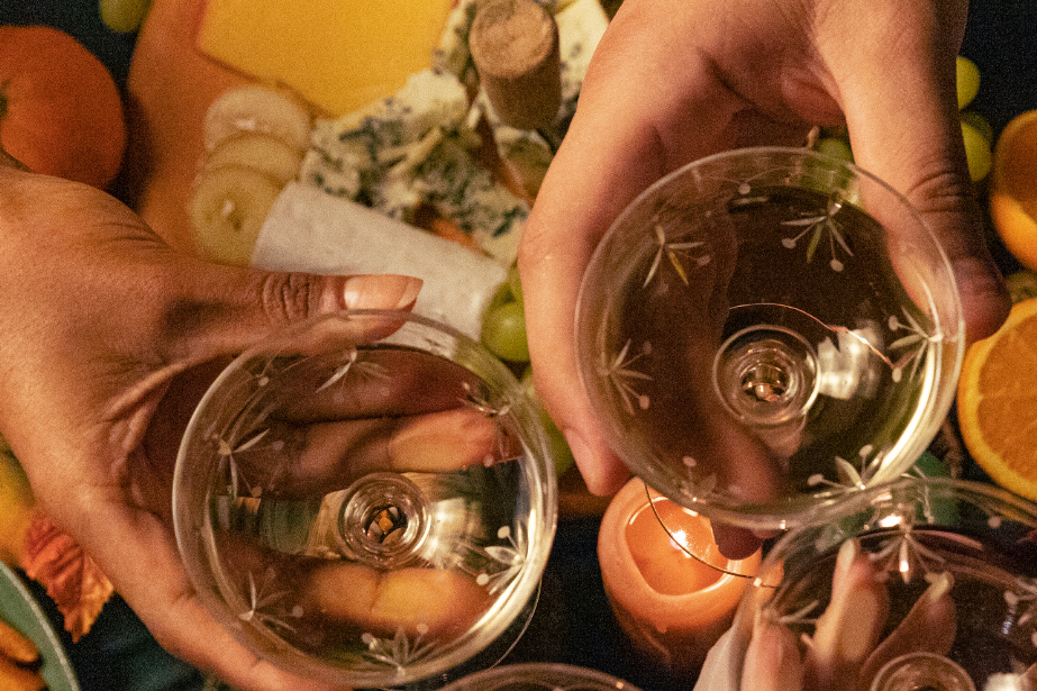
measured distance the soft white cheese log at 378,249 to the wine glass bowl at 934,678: 9.9 in
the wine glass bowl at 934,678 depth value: 14.3 in
